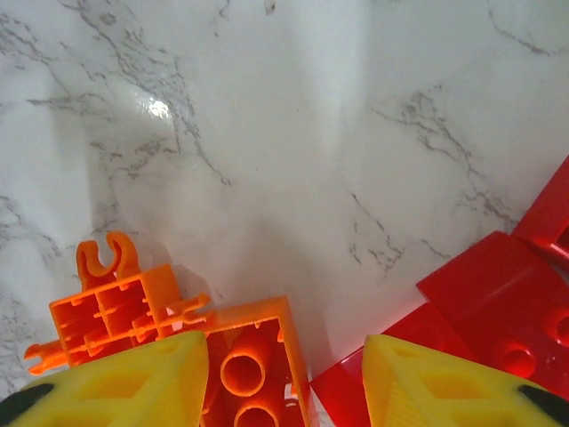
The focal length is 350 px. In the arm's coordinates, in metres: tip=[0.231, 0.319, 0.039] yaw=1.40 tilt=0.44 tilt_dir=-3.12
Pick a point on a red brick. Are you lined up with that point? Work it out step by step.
Red brick: at (498, 294)
Where the gripper would land: (289, 339)
Gap right in the image ≈ 0.059 m
Gap up in the image ≈ 0.014 m
Image right, in the arm's axes = (cos(yaw), sin(yaw)) = (cos(1.40), sin(1.40)) = (0.170, 0.985)
Image up, in the arm's axes = (-sin(yaw), cos(yaw)) = (-0.985, 0.170)
Move = gap right * image right + gap up * image up = 0.059 * (0.170, 0.985) + 0.014 * (-0.985, 0.170) = (-0.004, 0.060) m
New position = tip + move = (0.231, 0.319) + (-0.004, 0.060) = (0.227, 0.379) m
Length of the move = sqrt((-0.004)^2 + 0.060^2) = 0.060 m
Lined up (within 0.02 m)? 0.060 >= 0.02, so no
